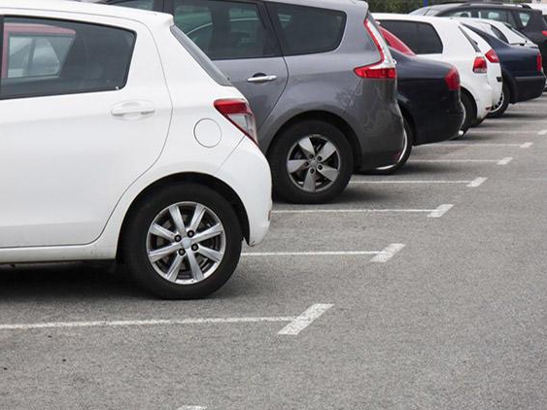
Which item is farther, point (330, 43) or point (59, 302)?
point (330, 43)

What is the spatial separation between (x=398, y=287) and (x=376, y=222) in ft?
9.04

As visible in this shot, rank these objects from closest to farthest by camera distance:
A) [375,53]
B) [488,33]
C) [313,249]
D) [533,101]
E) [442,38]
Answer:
[313,249], [375,53], [442,38], [488,33], [533,101]

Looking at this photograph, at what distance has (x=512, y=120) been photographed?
2265cm

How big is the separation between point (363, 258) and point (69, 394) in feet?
12.3

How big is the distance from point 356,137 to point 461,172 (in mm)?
3274

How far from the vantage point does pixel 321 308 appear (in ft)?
24.9

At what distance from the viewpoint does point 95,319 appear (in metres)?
7.34

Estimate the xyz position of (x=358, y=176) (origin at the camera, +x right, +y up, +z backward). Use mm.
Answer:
(850, 285, -14350)

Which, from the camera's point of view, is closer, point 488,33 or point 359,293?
point 359,293

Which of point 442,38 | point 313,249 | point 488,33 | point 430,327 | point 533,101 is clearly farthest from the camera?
point 533,101

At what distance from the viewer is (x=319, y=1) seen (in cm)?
1188

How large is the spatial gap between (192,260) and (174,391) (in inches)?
74.8

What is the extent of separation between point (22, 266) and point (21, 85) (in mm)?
1797

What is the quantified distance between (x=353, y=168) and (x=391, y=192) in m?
1.05

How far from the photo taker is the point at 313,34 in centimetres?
1178

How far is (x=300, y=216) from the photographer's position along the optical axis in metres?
11.4

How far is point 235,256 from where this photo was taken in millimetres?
7752

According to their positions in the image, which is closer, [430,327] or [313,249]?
[430,327]

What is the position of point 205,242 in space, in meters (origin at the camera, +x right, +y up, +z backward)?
(-0.37, -0.20, -7.76)

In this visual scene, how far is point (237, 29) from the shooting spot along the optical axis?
11.6 m

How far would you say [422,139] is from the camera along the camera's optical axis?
14.3m

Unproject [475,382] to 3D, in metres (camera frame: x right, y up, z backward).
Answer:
(0.84, -0.73, -5.98)
